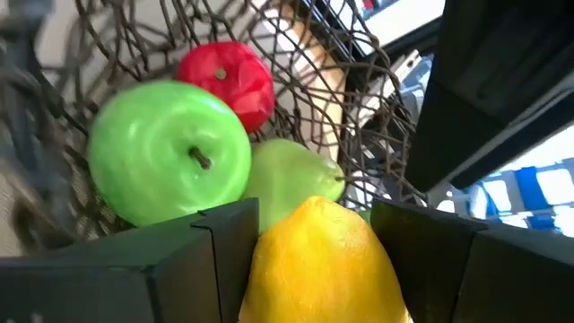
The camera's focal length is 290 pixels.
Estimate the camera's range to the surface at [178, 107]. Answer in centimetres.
13 centimeters
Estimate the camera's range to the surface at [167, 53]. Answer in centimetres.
21 centimeters
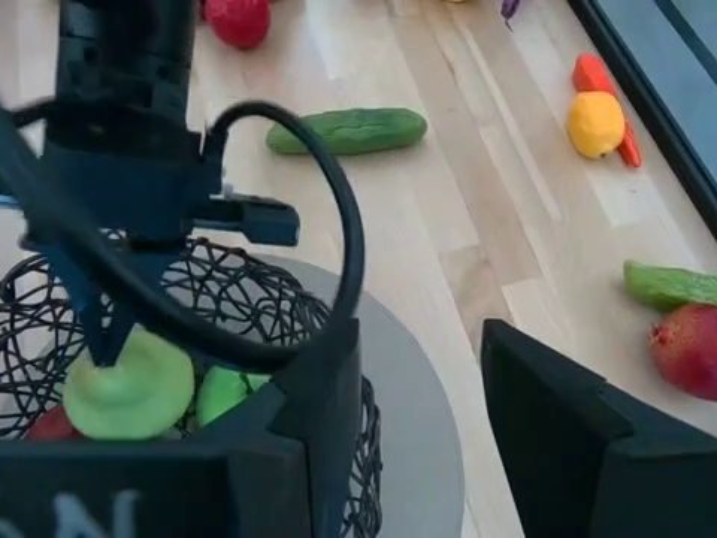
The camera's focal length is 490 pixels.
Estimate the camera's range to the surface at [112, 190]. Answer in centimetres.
19 centimeters
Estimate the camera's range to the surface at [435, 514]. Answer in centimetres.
38 centimeters
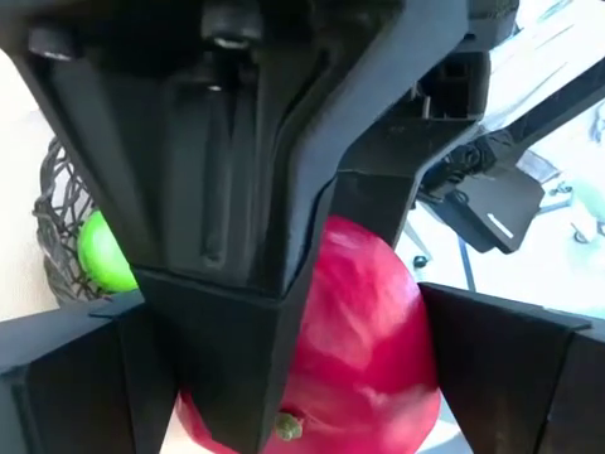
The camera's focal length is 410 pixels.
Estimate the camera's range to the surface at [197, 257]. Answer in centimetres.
6 centimeters
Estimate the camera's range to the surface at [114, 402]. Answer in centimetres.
6 centimeters
